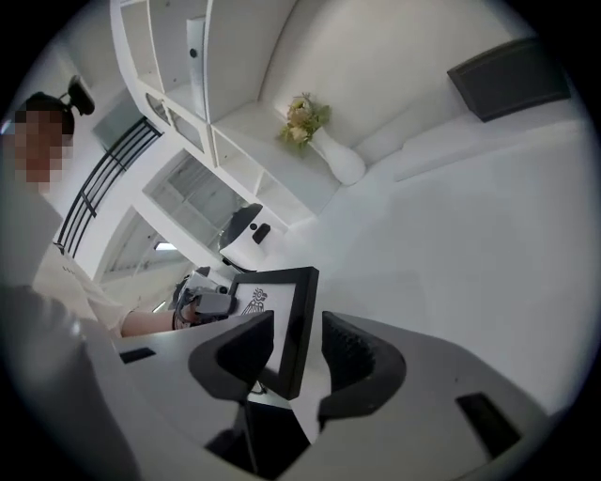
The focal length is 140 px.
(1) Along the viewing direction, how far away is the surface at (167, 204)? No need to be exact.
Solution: around 190 centimeters
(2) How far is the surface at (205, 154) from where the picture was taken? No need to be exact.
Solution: around 55 centimeters
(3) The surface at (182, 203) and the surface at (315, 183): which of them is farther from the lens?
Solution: the surface at (182, 203)
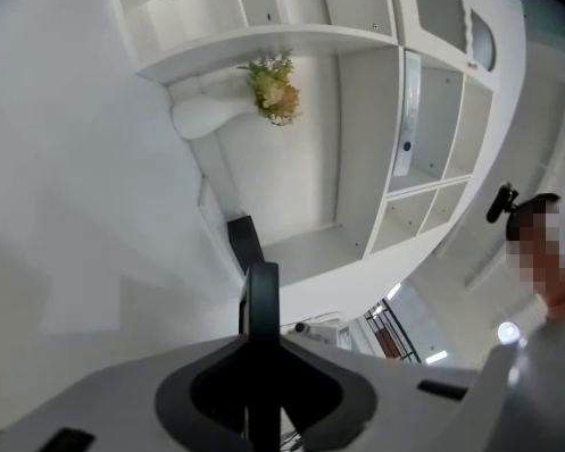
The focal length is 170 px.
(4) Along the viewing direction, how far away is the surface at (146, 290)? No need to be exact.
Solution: around 12 centimeters
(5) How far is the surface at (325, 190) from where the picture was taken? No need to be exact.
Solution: around 73 centimeters
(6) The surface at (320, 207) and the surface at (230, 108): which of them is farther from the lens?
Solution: the surface at (320, 207)
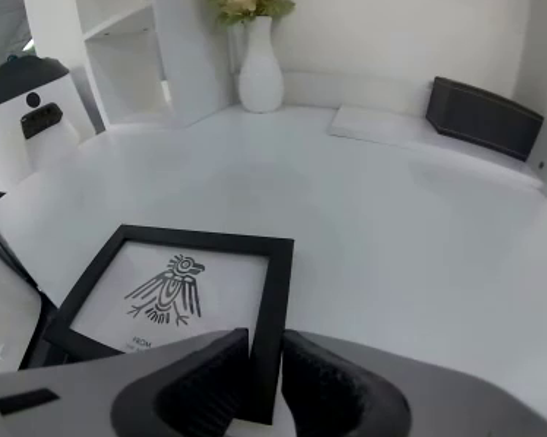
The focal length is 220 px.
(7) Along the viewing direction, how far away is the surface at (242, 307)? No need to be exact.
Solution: around 13 centimeters
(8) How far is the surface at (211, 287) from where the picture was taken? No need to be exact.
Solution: around 14 centimeters
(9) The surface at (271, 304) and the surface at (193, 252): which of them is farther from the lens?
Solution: the surface at (193, 252)
